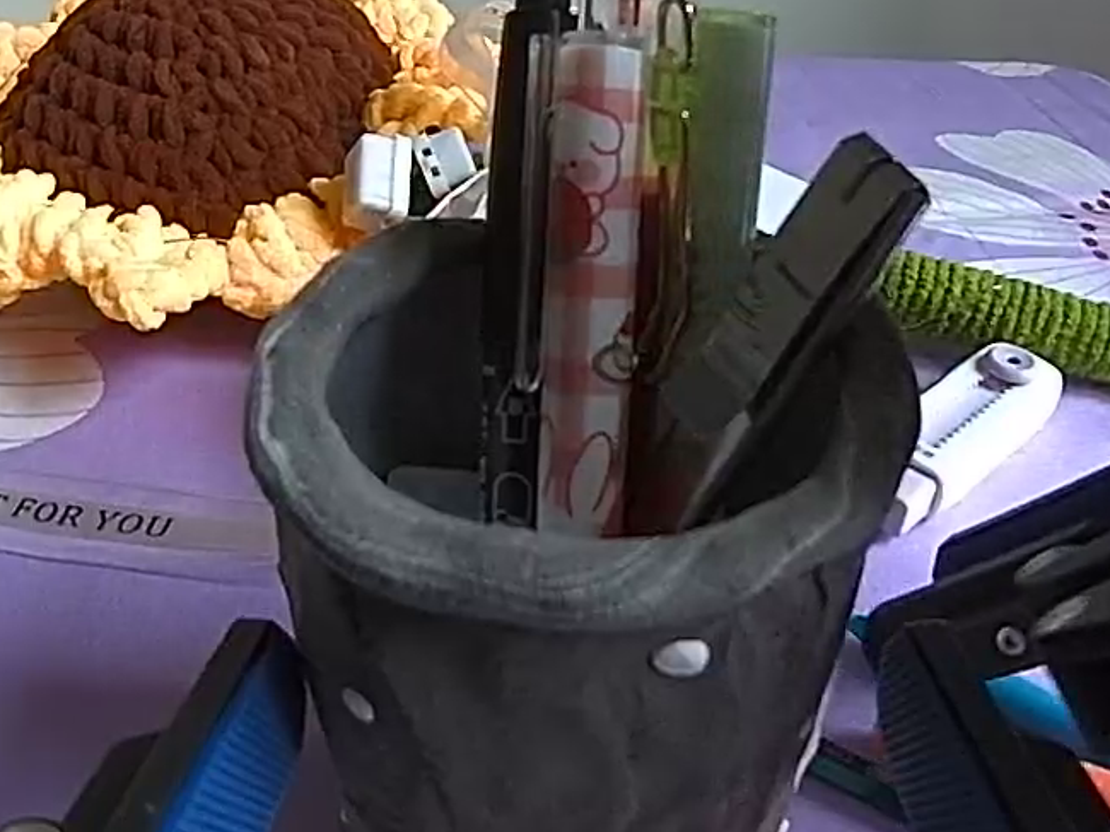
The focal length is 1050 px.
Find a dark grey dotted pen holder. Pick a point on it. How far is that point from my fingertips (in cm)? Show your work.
Where the fingertips would meet: at (604, 644), depth ≈ 13.1 cm
Dark grey dotted pen holder: at (566, 732), depth ≈ 9.2 cm
Forward = object depth − fingertip depth = 9.2 − 13.1 = -3.9 cm
Right of the fingertips ≈ -0.3 cm
Down from the fingertips ≈ -0.2 cm
Total distance = √(forward² + right² + down²) = √((-3.9)² + (-0.3)² + (-0.2)²) = 3.9 cm
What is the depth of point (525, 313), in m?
0.115
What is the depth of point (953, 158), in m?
0.415
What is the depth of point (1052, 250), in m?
0.350
